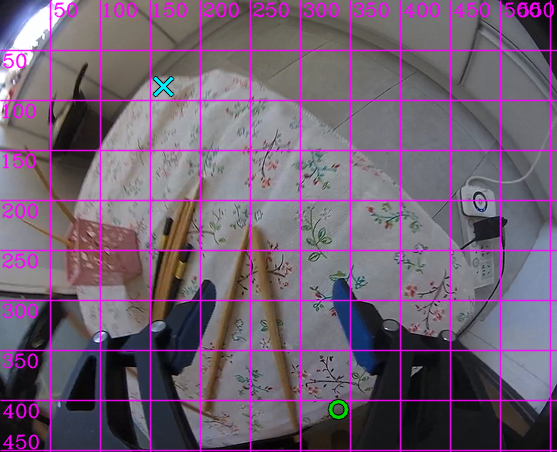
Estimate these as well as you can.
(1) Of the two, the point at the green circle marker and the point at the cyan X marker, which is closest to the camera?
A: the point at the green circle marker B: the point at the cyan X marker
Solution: A: the point at the green circle marker
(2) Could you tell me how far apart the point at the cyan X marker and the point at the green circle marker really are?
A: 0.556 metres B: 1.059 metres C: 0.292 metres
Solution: A: 0.556 metres
